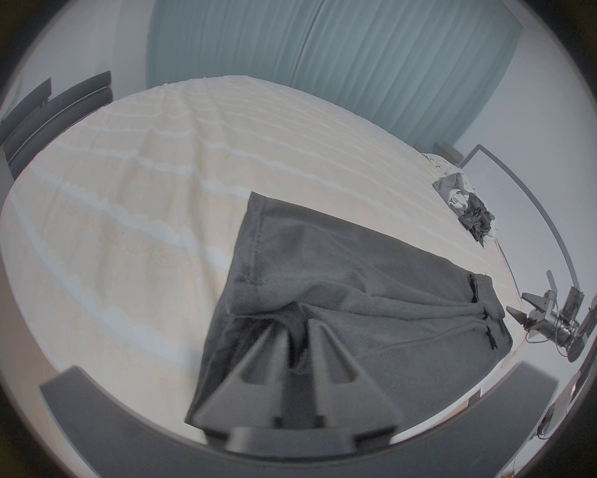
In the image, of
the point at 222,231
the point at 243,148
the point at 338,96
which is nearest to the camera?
the point at 222,231

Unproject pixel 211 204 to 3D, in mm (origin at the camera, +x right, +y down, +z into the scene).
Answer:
(-83, -33, 143)

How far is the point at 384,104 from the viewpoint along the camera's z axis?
107.2cm

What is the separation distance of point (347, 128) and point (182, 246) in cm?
63.8

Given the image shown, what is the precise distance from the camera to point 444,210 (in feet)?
1.40

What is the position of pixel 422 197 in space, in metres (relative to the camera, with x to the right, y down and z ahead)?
(0.356, -0.119, 0.379)

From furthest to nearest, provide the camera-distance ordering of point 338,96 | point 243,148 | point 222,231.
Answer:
point 338,96, point 243,148, point 222,231

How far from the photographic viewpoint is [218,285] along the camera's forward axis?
107mm

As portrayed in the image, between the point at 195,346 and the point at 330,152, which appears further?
the point at 330,152

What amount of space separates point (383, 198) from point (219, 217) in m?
0.27

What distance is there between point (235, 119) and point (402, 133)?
68.33 inches

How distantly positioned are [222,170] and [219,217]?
74 mm

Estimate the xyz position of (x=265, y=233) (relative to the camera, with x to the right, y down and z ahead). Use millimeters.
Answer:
(-28, -5, 137)

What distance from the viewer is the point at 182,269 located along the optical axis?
0.337 feet

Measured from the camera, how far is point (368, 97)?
3.479 feet

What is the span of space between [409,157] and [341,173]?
0.71m

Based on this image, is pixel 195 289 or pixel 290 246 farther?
pixel 290 246

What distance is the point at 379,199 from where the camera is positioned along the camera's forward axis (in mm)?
261

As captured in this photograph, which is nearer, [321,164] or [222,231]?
[222,231]

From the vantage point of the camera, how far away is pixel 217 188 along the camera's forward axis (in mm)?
157

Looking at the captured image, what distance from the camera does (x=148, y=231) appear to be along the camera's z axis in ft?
0.35

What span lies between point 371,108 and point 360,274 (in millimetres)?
1688

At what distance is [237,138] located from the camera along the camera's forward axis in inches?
8.84
